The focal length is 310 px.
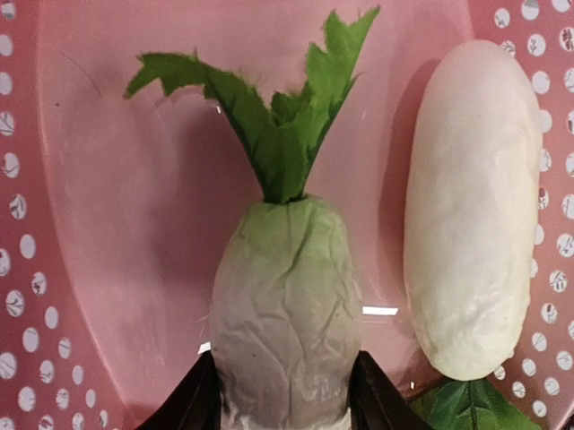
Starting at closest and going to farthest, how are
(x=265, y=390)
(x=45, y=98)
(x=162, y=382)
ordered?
(x=265, y=390) → (x=45, y=98) → (x=162, y=382)

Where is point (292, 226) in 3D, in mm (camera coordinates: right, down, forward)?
(2, 4, 76)

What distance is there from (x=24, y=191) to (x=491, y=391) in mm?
206

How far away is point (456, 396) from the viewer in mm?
105

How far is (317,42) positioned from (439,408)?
16.7cm

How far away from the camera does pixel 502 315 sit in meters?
0.078

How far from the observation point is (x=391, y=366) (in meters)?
0.142

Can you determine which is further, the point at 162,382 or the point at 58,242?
the point at 162,382

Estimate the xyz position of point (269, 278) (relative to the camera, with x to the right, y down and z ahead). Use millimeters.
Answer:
(-3, 16, 71)

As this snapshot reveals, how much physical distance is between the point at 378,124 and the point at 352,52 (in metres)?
0.044

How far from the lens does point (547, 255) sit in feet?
0.286

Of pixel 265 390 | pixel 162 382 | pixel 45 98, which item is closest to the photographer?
pixel 265 390

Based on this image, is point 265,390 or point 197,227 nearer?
point 265,390

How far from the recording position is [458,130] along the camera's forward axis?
0.076 metres

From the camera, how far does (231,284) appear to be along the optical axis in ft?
0.243

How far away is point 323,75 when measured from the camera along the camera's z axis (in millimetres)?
69

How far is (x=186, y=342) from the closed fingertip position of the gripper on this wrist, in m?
0.053

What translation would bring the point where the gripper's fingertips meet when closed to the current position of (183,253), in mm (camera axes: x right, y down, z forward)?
(-39, -35, 20)

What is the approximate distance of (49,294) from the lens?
0.305 feet

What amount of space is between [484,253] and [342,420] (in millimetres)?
65

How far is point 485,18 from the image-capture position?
94 mm

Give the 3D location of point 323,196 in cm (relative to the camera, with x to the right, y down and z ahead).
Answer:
(1.5, -0.5, 11.5)

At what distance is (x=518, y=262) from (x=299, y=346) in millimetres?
71

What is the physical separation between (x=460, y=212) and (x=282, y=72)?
0.250 ft

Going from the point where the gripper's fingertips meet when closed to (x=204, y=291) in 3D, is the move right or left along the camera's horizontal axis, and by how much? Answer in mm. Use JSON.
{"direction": "left", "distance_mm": 33}

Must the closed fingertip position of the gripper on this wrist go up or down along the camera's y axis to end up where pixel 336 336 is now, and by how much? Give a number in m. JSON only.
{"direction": "up", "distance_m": 0.020}

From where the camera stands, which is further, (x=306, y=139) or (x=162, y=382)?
(x=162, y=382)
